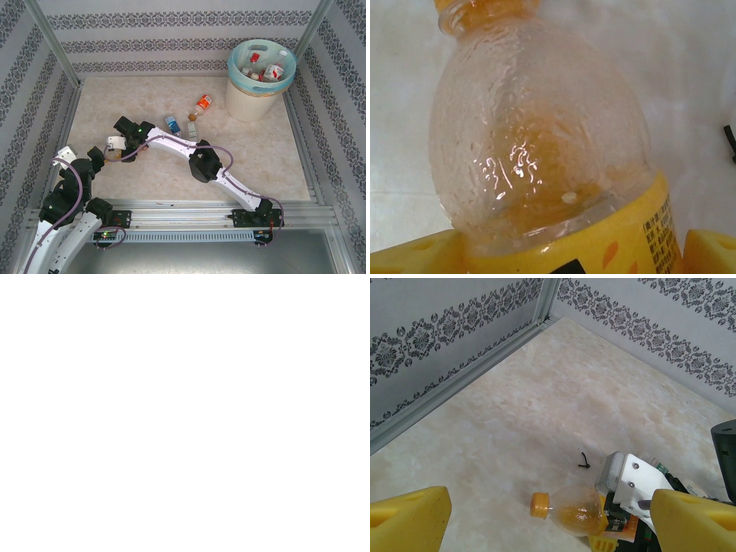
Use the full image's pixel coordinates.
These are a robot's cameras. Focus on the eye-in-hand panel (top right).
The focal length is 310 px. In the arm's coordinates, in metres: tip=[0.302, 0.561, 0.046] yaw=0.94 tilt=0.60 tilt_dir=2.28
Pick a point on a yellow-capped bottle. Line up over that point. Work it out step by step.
Yellow-capped bottle: at (542, 149)
Going straight down, the gripper lands at: (576, 246)
Gap right in the image ≈ -0.011 m
Gap up in the image ≈ 0.028 m
Image right, in the arm's axes = (cos(yaw), sin(yaw)) = (cos(0.94), sin(0.94)) = (0.590, 0.808)
Image up, in the arm's axes = (-sin(yaw), cos(yaw)) = (-0.808, 0.590)
Move = gap right · image right + gap up · image up = -0.011 · (0.590, 0.808) + 0.028 · (-0.808, 0.590) = (-0.029, 0.008) m
New position = tip + move = (0.302, 0.561) + (-0.029, 0.008) = (0.273, 0.569) m
Distance to move = √((-0.029)² + 0.008²) = 0.030 m
Lined up before the move (within 0.02 m)? 0.030 ≥ 0.02, so no
